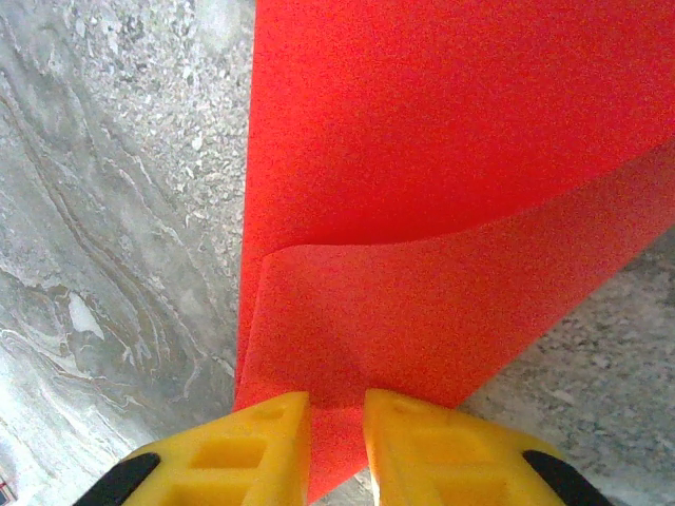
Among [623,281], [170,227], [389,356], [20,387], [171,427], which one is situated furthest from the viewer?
[20,387]

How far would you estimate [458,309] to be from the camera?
72 millimetres

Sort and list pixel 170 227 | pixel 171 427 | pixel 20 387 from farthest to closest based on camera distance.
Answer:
pixel 20 387, pixel 171 427, pixel 170 227

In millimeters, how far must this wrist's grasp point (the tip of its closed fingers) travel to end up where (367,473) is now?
22

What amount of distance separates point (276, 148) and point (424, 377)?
0.177 feet

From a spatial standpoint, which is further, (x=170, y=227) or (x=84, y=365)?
(x=84, y=365)

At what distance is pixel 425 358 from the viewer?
7.9 centimetres

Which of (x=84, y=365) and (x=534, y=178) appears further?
(x=84, y=365)

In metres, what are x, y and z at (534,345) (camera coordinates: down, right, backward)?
(0.016, 0.033, -0.069)

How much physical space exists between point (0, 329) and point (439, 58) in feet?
0.82

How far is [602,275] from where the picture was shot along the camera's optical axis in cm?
6.0

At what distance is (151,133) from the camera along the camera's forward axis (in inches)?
4.01

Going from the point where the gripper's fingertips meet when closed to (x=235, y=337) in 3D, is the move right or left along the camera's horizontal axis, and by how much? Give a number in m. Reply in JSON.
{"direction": "left", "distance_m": 0.029}

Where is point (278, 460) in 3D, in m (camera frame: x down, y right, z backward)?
(0.031, -0.009, -0.062)

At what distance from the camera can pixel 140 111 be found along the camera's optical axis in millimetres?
101

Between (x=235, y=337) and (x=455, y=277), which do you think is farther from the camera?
(x=235, y=337)

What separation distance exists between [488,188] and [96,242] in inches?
4.85

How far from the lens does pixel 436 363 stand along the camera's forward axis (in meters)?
0.08

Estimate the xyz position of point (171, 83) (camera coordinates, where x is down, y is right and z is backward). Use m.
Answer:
(-0.039, -0.038, -0.093)

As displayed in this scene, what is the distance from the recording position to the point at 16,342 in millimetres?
205

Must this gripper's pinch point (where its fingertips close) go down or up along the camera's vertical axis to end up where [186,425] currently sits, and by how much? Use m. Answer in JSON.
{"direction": "down", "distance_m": 0.024}

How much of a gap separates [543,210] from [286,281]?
2.06 inches

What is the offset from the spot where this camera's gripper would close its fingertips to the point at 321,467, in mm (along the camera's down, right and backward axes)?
(19, -6, -10)

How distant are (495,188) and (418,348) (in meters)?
0.03

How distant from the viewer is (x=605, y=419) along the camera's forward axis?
0.07 metres

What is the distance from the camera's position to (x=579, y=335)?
0.07 metres

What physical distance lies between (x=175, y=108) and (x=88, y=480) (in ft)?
0.72
